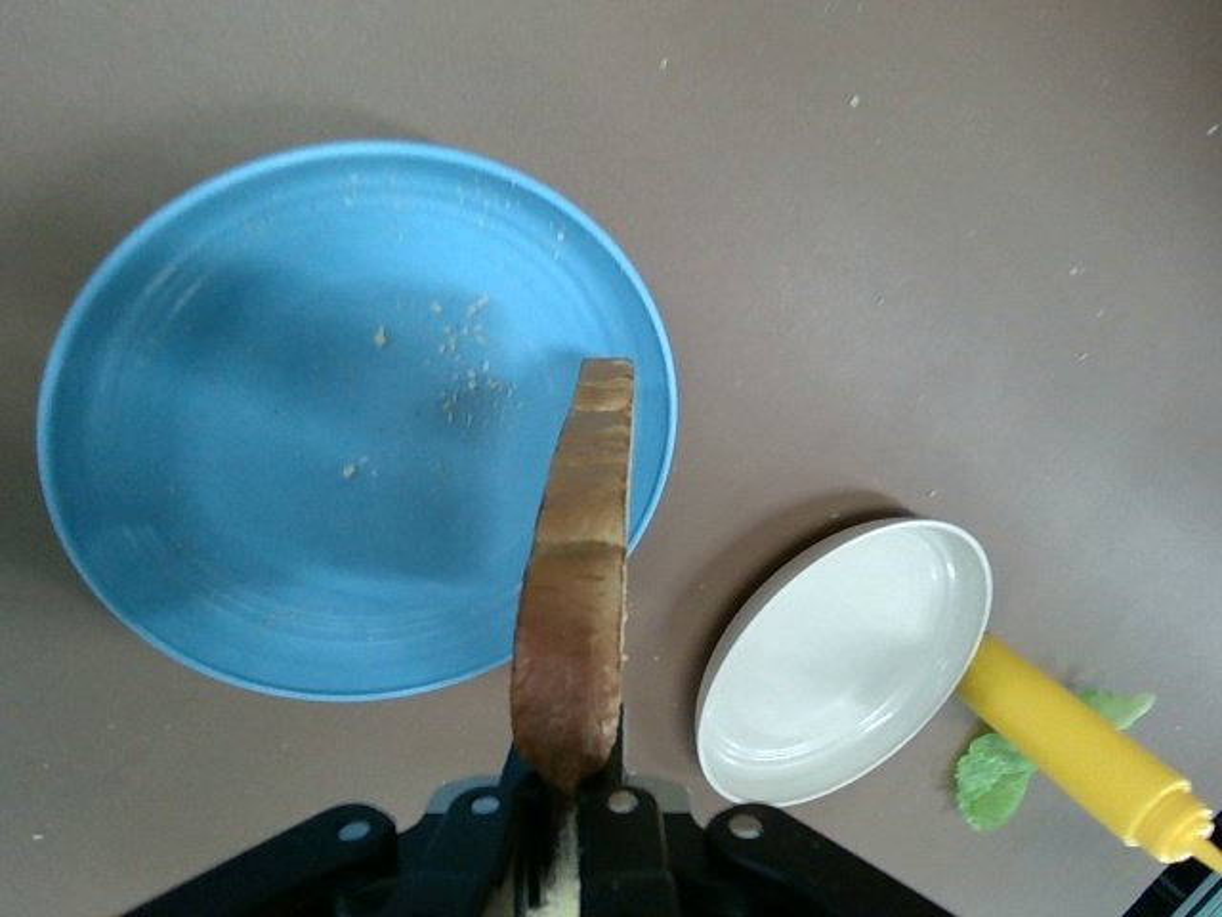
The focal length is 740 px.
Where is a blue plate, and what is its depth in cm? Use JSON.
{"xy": [308, 386], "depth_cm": 24.4}
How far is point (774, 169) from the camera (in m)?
0.284
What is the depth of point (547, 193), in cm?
23.1
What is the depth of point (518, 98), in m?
0.235
